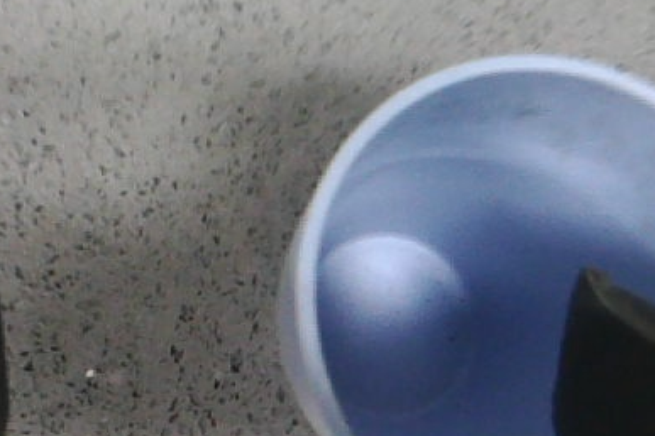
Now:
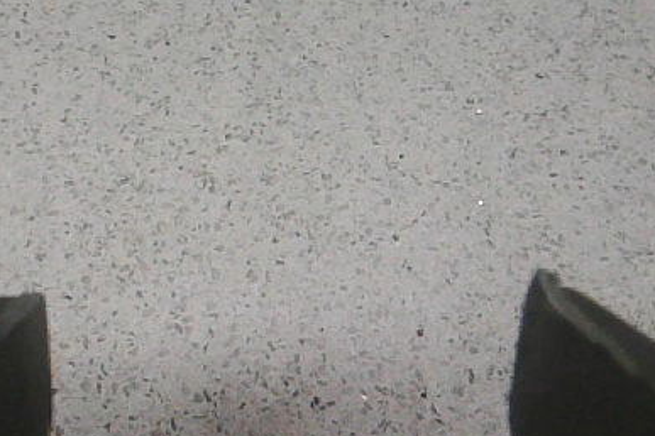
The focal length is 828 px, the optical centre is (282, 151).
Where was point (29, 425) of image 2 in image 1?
on the gripper
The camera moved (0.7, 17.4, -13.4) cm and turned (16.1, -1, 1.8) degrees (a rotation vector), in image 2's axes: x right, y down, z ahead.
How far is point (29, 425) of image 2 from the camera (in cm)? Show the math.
Same point in image 1: it moves with the camera, so can't triangulate
Depth ≈ 10.7 cm
